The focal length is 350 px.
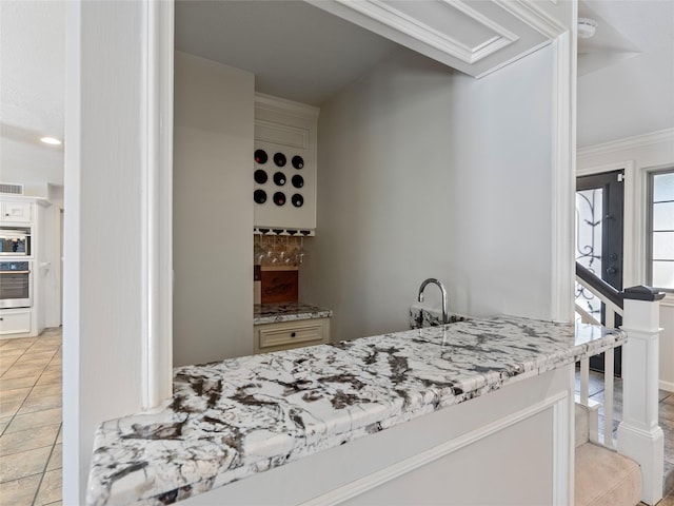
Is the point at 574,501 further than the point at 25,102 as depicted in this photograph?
No

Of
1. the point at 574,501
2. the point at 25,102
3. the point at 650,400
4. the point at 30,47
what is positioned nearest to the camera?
the point at 574,501

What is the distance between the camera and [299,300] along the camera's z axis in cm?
321

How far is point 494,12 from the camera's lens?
1.10 metres

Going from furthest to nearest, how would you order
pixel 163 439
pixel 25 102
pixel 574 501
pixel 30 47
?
1. pixel 25 102
2. pixel 30 47
3. pixel 574 501
4. pixel 163 439

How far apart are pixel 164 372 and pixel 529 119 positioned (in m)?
1.47

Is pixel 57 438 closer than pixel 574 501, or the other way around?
pixel 574 501

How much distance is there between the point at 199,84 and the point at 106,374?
2.14m

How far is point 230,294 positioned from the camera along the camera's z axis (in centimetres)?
229

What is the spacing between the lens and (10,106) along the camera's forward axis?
3.02 m

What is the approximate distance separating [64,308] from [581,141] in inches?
166

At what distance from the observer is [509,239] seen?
1.42 meters

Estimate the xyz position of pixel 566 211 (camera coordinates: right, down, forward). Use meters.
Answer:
(0.82, -0.15, 1.25)

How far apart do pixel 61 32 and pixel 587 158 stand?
4.42 m

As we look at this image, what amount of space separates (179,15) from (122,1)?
154 centimetres

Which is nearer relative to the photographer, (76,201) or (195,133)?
(76,201)

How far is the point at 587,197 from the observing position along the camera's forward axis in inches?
146

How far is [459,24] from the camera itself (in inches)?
45.7

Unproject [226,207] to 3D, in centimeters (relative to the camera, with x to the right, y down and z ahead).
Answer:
(-72, -30, 230)

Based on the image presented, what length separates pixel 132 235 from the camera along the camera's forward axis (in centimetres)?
59

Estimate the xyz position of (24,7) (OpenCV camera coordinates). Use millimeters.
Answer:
(-1542, -1209, 1735)

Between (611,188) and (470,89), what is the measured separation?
2.83 metres

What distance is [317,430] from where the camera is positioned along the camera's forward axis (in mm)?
549
